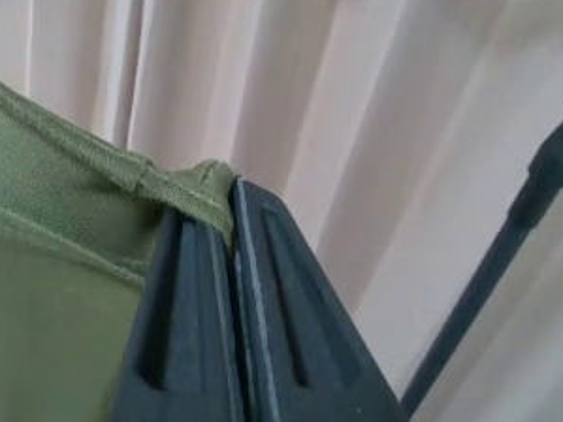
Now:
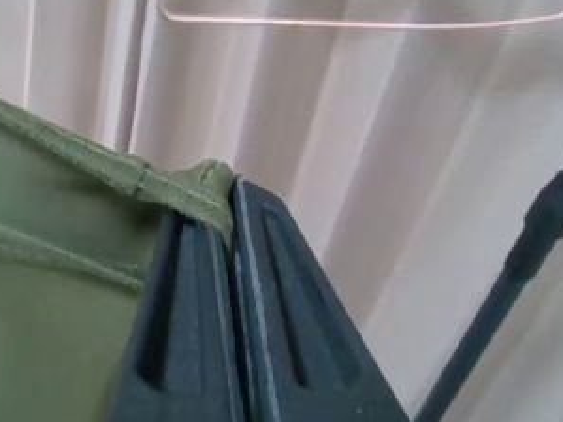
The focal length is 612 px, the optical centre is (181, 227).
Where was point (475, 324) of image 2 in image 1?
[478, 275]
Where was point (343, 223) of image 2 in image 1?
[346, 185]
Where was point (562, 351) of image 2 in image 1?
out of view
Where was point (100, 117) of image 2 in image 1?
[103, 80]
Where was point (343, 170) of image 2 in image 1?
[348, 127]
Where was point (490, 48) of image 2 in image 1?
[497, 1]
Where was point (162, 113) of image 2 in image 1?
[166, 72]
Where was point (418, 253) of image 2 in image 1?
[423, 209]
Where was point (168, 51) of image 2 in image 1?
[171, 8]
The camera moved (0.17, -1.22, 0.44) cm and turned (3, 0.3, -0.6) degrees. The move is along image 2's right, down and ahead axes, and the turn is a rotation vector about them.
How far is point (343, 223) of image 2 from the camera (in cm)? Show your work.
Same point in image 1: (346, 185)
Lens distortion: small
With the camera's turn undone = (346, 185) rotated by (-3, -0.3, 0.6) degrees = (342, 219)
Disparity in y = 219 - 223 = -4 px, too small to triangulate
Estimated depth ≈ 87.4 cm
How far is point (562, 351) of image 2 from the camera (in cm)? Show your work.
Same point in image 1: out of view, so can't triangulate
Estimated depth ≈ 82.3 cm
